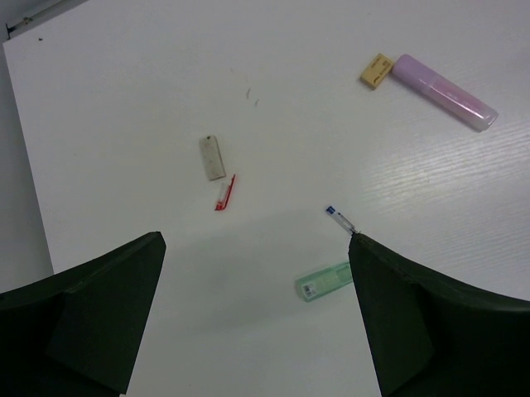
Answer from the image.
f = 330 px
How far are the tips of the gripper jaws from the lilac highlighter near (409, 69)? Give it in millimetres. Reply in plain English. Close to 306 mm.
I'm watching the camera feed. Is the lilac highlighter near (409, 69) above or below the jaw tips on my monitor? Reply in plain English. In the 2D image, the lilac highlighter near (409, 69) is above the jaw tips.
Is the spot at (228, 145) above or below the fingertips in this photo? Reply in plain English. The spot at (228, 145) appears above the fingertips in the photo.
